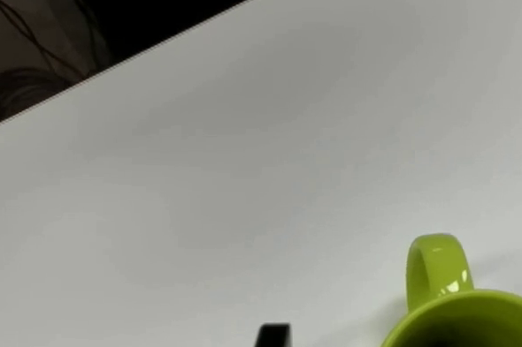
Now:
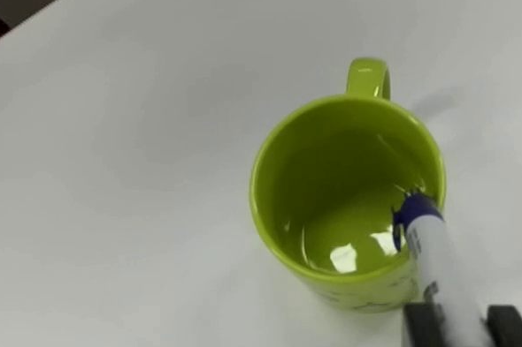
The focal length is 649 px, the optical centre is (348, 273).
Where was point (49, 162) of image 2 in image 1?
[33, 291]
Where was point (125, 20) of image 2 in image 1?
[139, 129]
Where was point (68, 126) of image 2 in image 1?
[60, 248]
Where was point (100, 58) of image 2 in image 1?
[106, 170]
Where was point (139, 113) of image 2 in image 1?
[151, 240]
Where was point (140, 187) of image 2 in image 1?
[147, 331]
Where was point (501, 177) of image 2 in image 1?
out of view
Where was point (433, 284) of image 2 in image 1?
moved
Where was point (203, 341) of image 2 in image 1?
out of view
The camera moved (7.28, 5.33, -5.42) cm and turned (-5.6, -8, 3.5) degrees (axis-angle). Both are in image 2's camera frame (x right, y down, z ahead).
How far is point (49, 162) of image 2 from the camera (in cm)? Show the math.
Match in image 1: (33, 291)
Lens distortion: small
Without the rotation = (33, 291) rotated by (5.6, 8, -3.5) degrees = (138, 244)
Parallax in x = 138 - 49 = 89 px
Pixels from centre = 138 - 348 = -210 px
Depth = (focal length × move right - pixels from centre × move ahead) / parallax = (649 × 7.28 - (-210) × (-5.42)) / 89 = (4724.72 - 1138.2) / 89 = 3586.52 / 89 = 40.3 cm
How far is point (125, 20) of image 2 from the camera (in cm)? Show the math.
Match in image 1: (139, 129)
Lens distortion: small
Without the rotation = (139, 129) rotated by (5.6, 8, -3.5) degrees = (221, 77)
Parallax in x = 221 - 125 = 96 px
Pixels from centre = 221 - 348 = -127 px
Depth = (focal length × move right - pixels from centre × move ahead) / parallax = (649 × 7.28 - (-127) × (-5.42)) / 96 = (4724.72 - 688.34) / 96 = 4036.38 / 96 = 42.0 cm
